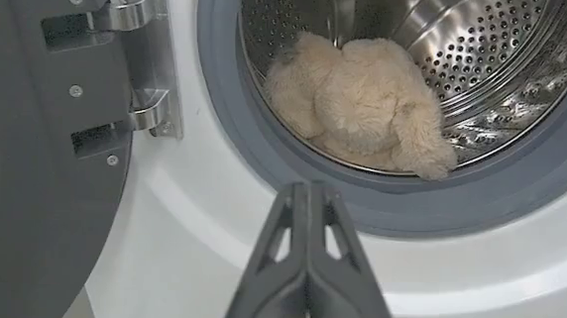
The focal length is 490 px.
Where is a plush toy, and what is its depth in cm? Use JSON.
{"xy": [352, 98], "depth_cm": 47.0}
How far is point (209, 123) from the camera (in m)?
0.398
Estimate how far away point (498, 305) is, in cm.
45.4
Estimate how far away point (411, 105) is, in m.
0.446
